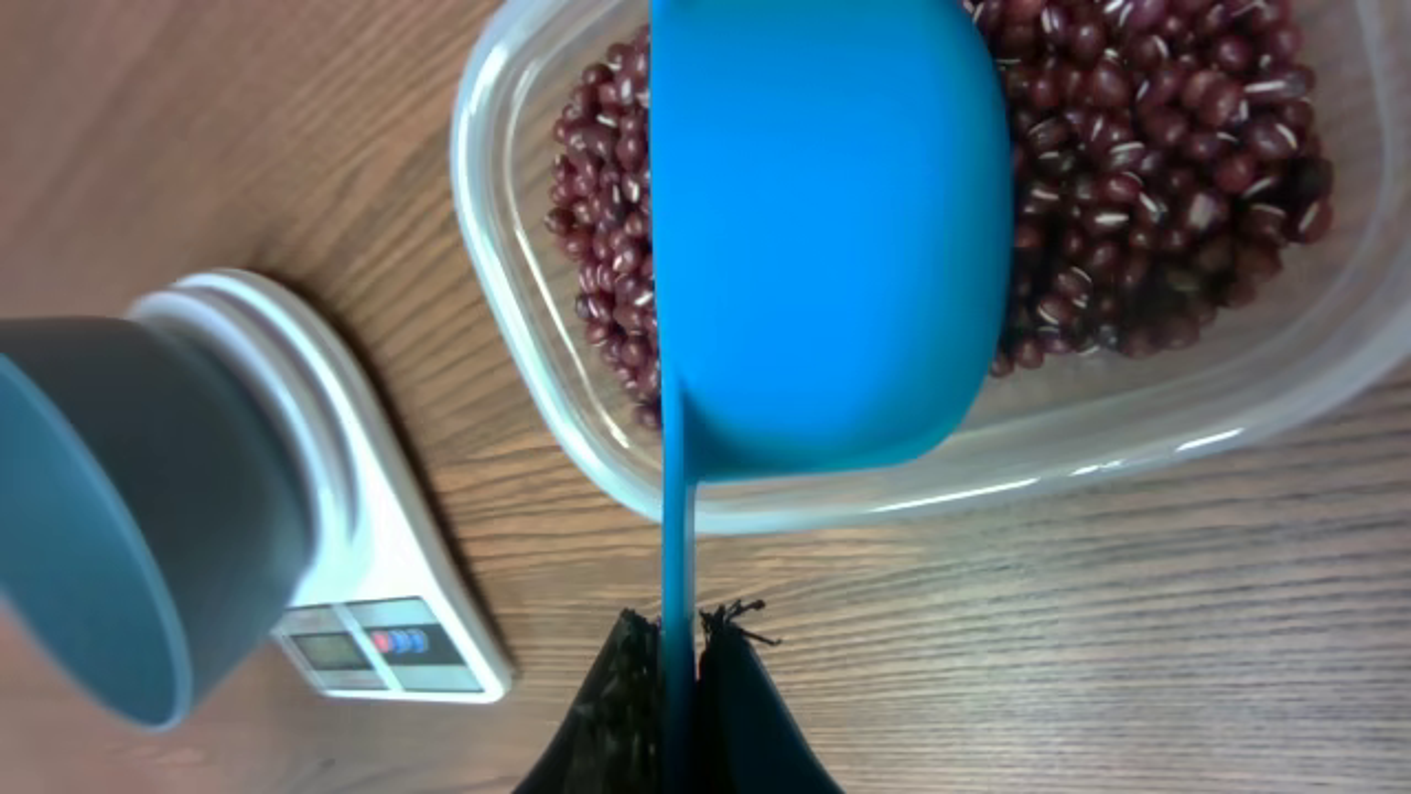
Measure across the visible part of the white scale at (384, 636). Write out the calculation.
Actual size: about 21.5 cm
Opposite edges: (203, 274), (416, 700)
Size in the image = sqrt((416 - 203)^2 + (700 - 274)^2) = 476 px
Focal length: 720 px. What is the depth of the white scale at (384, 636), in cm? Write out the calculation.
Depth = focal length * actual size / size in the image = 720 * 21.5 / 476 = 32.5 cm
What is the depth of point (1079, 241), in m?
0.127
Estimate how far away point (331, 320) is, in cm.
30.2
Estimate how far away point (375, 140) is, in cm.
25.7
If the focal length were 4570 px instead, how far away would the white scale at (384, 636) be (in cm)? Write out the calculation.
Depth = focal length * actual size / size in the image = 4570 * 21.5 / 476 = 206.4 cm
